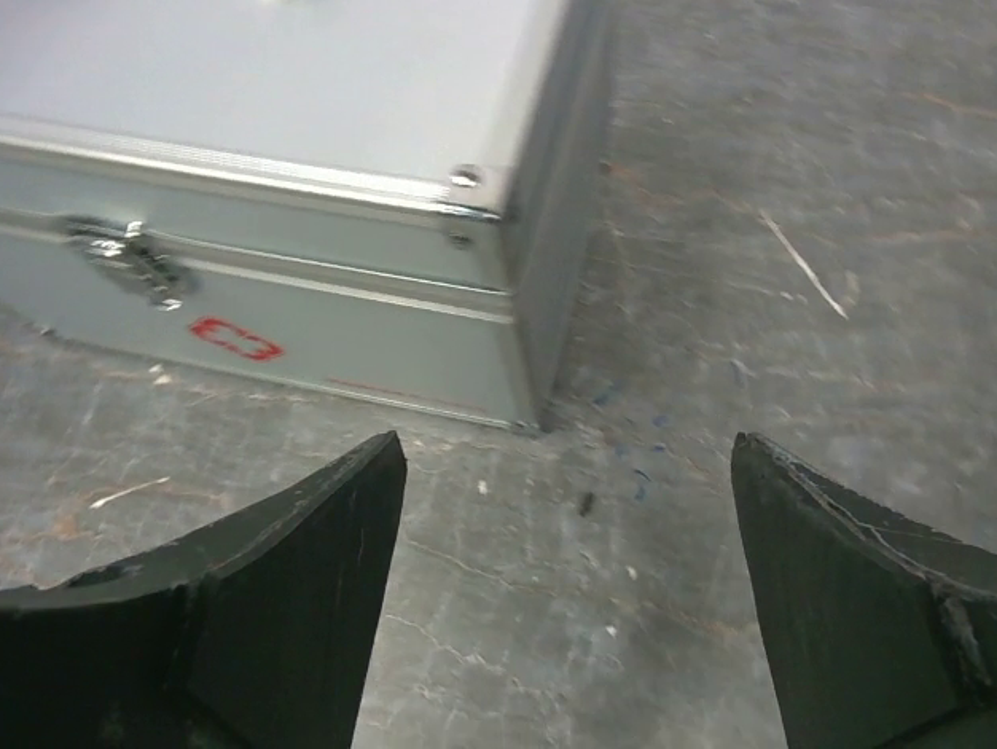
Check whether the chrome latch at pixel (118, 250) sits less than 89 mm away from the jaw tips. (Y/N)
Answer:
N
